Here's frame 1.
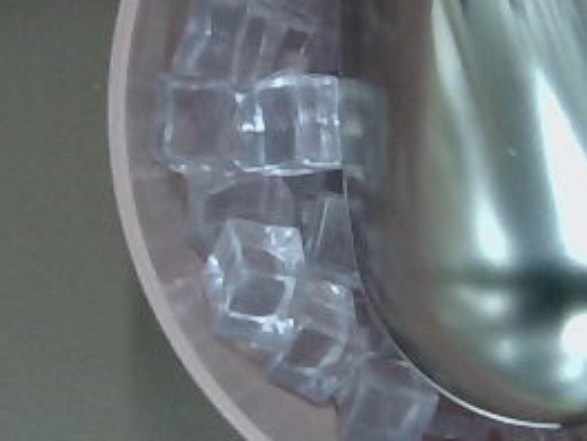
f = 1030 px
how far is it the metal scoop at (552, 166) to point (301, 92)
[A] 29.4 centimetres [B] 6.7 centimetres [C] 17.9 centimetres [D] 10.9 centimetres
B
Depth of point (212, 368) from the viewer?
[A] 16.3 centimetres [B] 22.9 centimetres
B
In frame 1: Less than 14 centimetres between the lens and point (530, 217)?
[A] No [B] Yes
A
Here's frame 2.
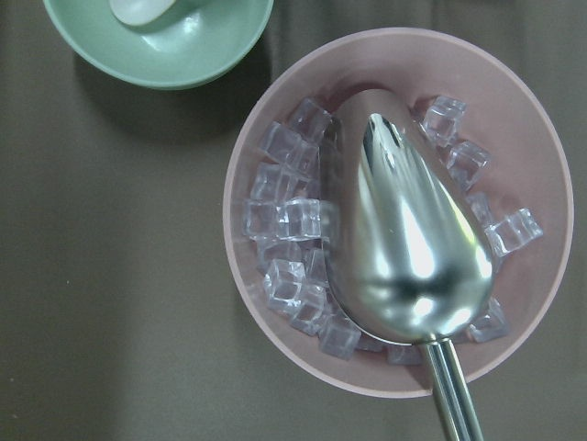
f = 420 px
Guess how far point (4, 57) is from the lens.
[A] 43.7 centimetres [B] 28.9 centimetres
B
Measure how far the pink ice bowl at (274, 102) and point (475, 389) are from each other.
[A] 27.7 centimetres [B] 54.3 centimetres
A
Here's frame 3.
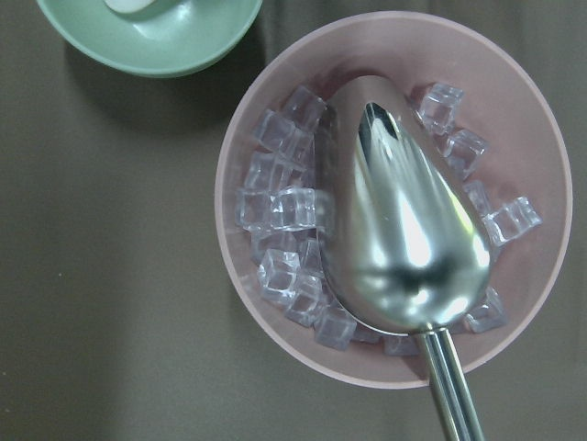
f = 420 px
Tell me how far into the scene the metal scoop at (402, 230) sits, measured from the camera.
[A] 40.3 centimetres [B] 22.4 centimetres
B
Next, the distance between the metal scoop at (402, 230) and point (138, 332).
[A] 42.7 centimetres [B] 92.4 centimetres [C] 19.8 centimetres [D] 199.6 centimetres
C
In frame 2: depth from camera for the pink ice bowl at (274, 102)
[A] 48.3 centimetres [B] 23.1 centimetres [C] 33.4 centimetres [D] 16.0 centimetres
B
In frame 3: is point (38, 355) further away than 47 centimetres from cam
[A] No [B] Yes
A
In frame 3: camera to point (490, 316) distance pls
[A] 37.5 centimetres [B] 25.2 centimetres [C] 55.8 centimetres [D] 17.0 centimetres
B
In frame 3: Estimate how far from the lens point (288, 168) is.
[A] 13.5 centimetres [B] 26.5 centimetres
B
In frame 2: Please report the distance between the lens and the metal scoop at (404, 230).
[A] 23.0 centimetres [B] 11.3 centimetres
A
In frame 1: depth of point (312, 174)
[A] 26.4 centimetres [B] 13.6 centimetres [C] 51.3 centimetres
A
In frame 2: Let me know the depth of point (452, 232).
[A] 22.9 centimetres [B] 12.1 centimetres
A
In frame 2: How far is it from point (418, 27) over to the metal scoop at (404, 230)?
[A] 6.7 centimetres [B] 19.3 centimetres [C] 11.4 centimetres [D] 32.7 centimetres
B
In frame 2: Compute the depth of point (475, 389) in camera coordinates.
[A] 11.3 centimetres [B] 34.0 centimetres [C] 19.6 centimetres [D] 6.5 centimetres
B
